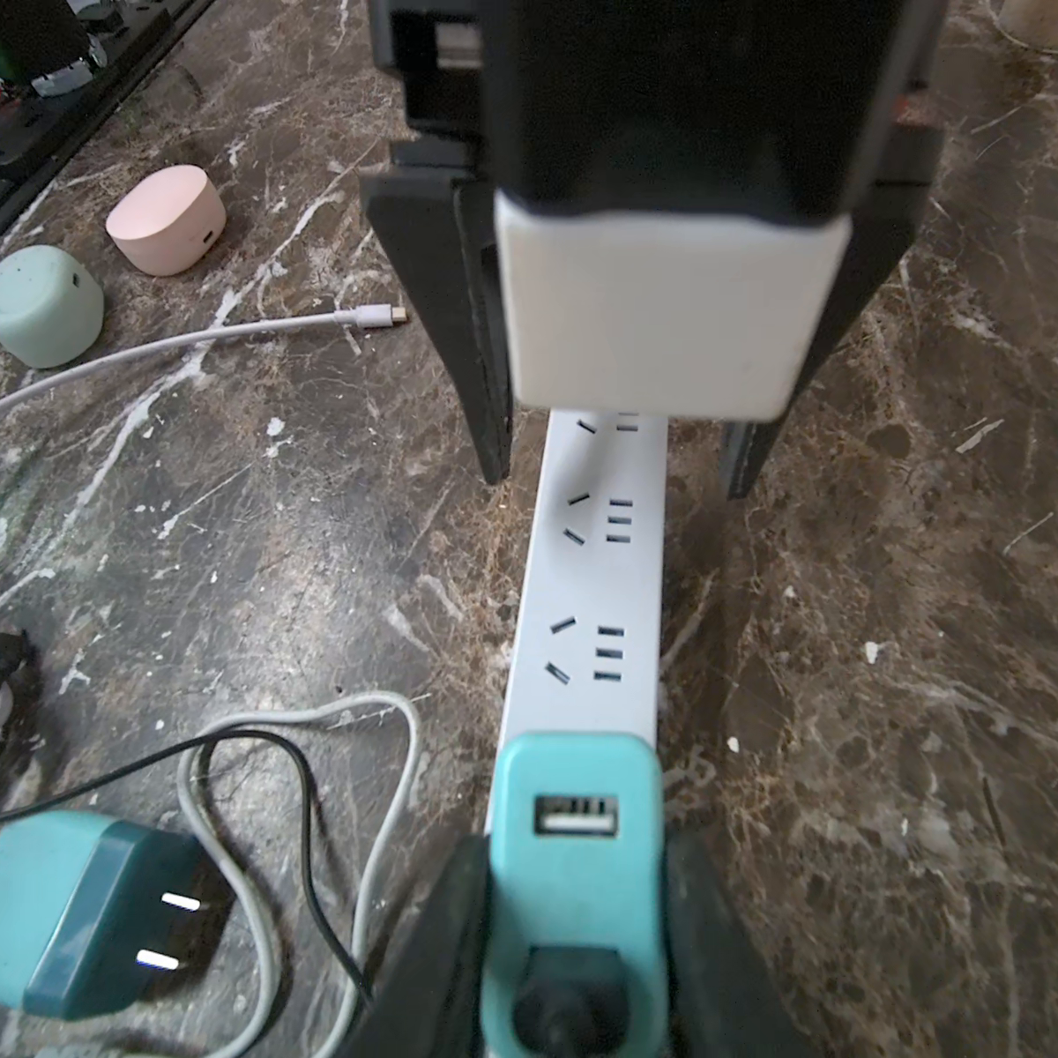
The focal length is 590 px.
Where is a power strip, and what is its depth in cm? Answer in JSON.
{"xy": [586, 644], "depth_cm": 17.3}
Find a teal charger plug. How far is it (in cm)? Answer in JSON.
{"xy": [75, 905], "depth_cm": 15.3}
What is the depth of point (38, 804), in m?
0.188
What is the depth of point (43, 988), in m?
0.144
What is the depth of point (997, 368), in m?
0.254
